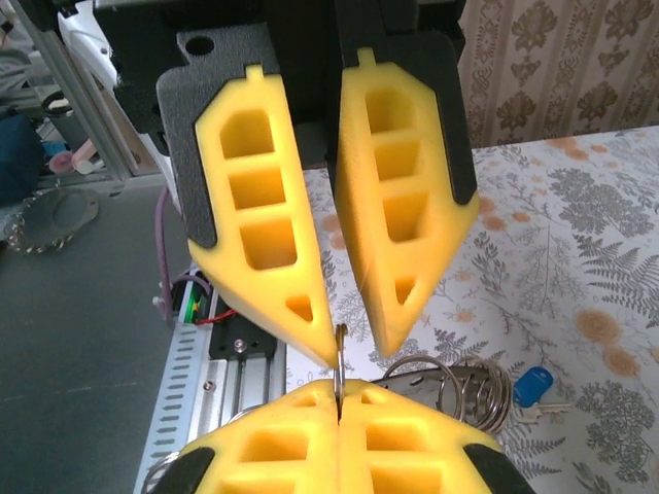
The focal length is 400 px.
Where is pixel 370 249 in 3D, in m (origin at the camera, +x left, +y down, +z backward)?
(-0.009, 0.001, -0.093)

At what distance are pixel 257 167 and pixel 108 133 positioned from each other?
2.264 feet

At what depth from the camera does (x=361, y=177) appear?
0.093 meters

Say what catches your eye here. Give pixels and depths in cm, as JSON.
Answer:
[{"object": "blue-headed key", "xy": [532, 387], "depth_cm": 36.2}]

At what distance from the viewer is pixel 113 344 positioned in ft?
1.497

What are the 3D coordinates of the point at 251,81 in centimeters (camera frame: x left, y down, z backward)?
(1.8, -3.7, -8.9)

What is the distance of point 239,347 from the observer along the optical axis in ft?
1.377

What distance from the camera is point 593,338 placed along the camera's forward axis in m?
0.398

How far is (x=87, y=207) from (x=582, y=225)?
735mm

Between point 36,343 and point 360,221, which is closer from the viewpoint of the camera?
point 360,221

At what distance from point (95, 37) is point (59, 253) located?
0.361 m

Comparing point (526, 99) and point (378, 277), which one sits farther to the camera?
point (526, 99)

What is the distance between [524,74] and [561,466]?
0.588 m

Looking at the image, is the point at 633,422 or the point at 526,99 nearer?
the point at 633,422

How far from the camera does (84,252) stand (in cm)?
57.6

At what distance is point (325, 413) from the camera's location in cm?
7.4

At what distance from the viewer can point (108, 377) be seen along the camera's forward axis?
0.426 meters

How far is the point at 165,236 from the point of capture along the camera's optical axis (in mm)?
585
